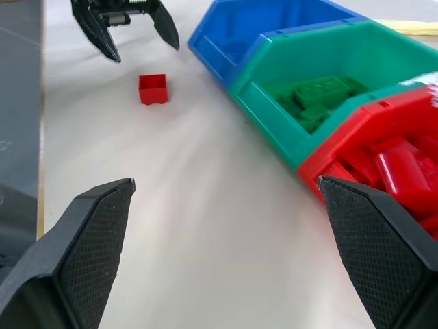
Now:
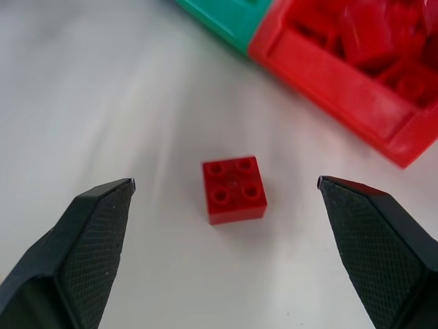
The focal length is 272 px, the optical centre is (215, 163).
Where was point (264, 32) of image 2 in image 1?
[315, 161]
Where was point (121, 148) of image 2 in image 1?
[171, 227]
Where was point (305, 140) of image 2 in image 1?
[336, 264]
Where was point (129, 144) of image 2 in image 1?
[178, 225]
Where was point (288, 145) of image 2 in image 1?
[319, 265]
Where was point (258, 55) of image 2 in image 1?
[306, 178]
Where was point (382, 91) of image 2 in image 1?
hidden
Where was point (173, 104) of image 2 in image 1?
[223, 197]
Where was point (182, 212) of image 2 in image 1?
[211, 305]
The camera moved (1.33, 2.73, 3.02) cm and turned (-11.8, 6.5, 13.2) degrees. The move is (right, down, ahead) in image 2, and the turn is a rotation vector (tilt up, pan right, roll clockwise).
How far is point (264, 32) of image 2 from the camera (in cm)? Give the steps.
Match in image 1: (315, 161)
Lens distortion: small
With the camera's turn undone = (315, 161) rotated by (11.8, -6.5, -13.2) degrees = (274, 86)
Disparity in y = 86 - 32 = 54 px
Pixels from centre = 86 - 163 = -77 px
Depth = (focal length × move down - pixels from centre × move ahead) / disparity = (272 × 2.73 - (-77) × 3.02) / 54 = (742.56 - (-232.54)) / 54 = 975.1 / 54 = 18.1 cm
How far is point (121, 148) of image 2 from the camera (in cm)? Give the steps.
Match in image 1: (171, 227)
Lens distortion: small
With the camera's turn undone = (171, 227) rotated by (11.8, -6.5, -13.2) degrees = (150, 183)
Disparity in y = 183 - 148 = 35 px
Pixels from centre = 183 - 163 = 20 px
Depth = (focal length × move down - pixels from centre × move ahead) / disparity = (272 × 2.73 - 20 × 3.02) / 35 = (742.56 - 60.4) / 35 = 682.16 / 35 = 19.5 cm
